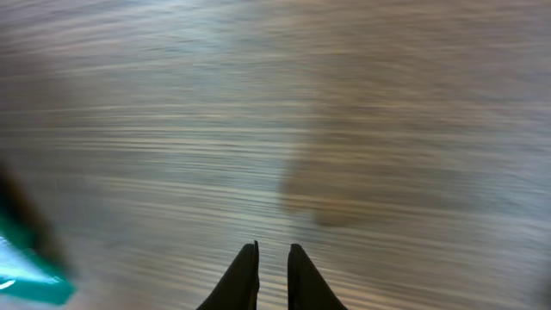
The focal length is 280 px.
**Question:** If I'm looking through this camera, how far away is pixel 263,118?
**Answer:** The depth is 3.5 inches.

**Question:** What depth would a depth sensor at the camera report for pixel 120,112?
**Answer:** I'd estimate 4.2 inches.

**Question:** Farther one, pixel 361,207 or pixel 529,131?
**Answer:** Pixel 361,207 is farther.

**Question:** distance camera pixel 238,295
**Answer:** The depth is 2.4 inches.

**Question:** Depth estimate for pixel 40,36, please.
**Answer:** I'd say 4.0 inches.

